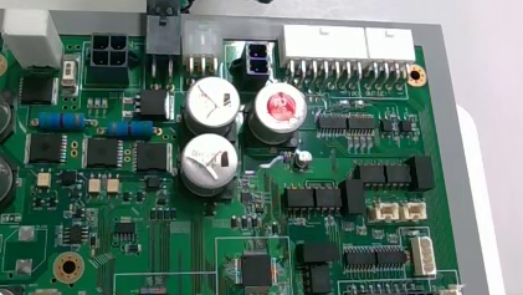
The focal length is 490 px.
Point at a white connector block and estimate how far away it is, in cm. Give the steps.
Position in the image: (32, 40)
Endpoints: (4, 39), (60, 39)
Apparent size = 60 - 4 = 56 px
Actual size: about 1.8 cm
Distance from the camera = focal length * actual size / apparent size = 490 * 1.8 / 56 = 15.8 cm
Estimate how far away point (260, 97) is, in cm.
15.9
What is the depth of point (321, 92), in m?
0.180
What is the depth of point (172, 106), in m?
0.170
